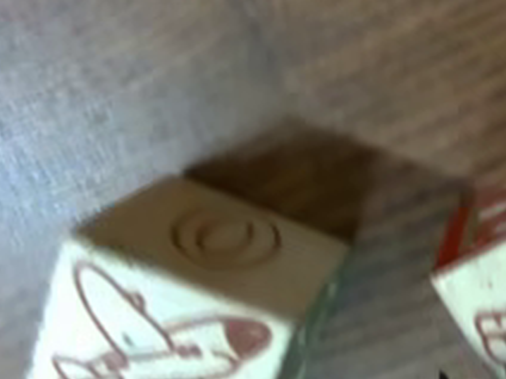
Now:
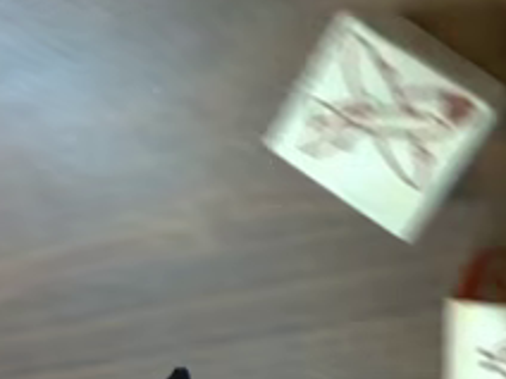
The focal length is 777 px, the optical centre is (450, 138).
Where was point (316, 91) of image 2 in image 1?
[55, 347]
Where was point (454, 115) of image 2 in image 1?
[243, 346]
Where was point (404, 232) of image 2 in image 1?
out of view
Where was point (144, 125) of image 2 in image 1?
out of view
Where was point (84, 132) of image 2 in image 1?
out of view
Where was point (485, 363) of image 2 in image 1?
out of view
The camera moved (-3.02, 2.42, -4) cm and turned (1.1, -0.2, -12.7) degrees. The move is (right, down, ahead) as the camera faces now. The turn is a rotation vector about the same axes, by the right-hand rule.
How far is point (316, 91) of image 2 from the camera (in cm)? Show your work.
In image 1: (55, 347)
Lens distortion: small
Without the rotation = (55, 347) rotated by (-1.1, 0.2, 12.7) degrees = (19, 270)
Disparity in x = 19 - 316 = -297 px
Pixels from centre = 19 - 450 = -431 px
Depth = (focal length * move right - pixels from centre * move ahead) / disparity = (777 * (-3.02) - (-431) * (-4)) / (-297) = (-2346.54 - 1724) / (-297) = -4070.54 / (-297) = 13.7 cm
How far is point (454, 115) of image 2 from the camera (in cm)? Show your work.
In image 1: (243, 346)
Lens distortion: small
Without the rotation = (243, 346) rotated by (-1.1, 0.2, 12.7) degrees = (202, 311)
Disparity in x = 202 - 454 = -252 px
Pixels from centre = 202 - 450 = -248 px
Depth = (focal length * move right - pixels from centre * move ahead) / disparity = (777 * (-3.02) - (-248) * (-4)) / (-252) = (-2346.54 - 992) / (-252) = -3338.54 / (-252) = 13.2 cm
